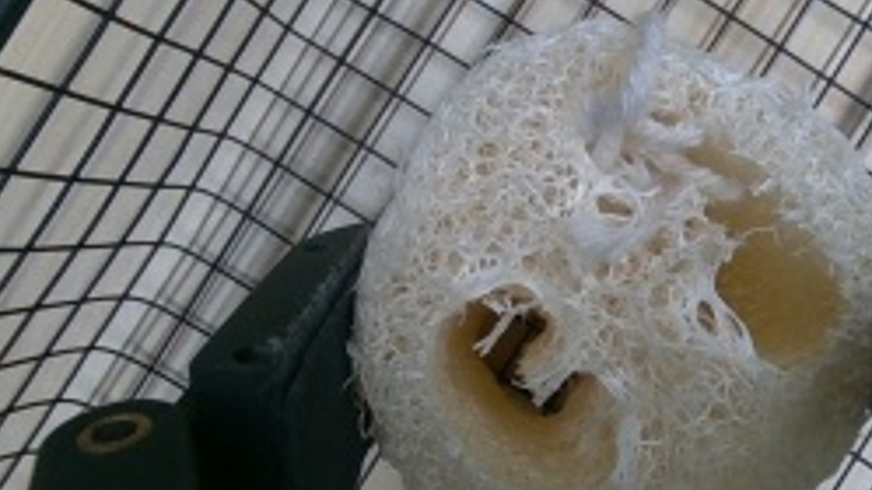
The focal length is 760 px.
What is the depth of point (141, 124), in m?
0.16
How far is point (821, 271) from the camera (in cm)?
7.1
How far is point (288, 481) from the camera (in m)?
0.07
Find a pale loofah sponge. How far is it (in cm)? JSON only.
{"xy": [632, 288], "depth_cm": 6.9}
